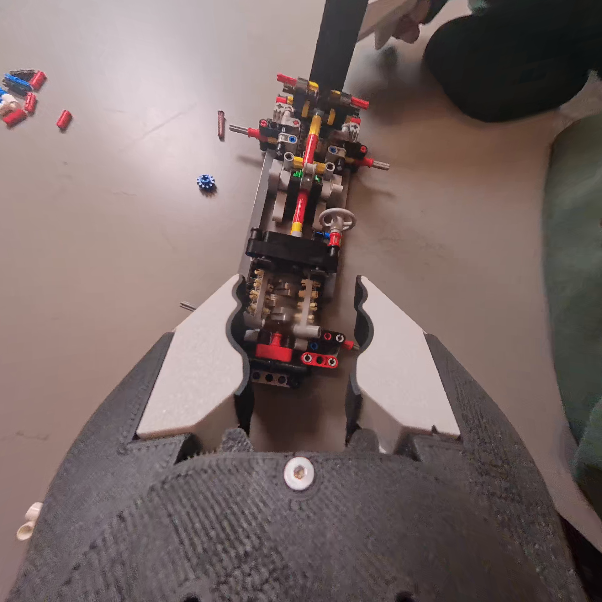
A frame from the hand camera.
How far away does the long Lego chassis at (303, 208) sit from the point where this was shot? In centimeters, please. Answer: I'd estimate 17.6 centimeters.
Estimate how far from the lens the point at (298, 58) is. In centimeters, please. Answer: Depth: 25.1 centimeters.
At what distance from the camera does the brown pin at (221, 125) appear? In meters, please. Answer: 0.214 meters.
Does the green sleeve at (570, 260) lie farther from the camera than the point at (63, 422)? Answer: Yes.
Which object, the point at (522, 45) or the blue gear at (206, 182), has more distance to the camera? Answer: My answer is the point at (522, 45).
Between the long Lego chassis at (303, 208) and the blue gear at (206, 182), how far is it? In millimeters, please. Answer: Straight line: 83 millimeters.
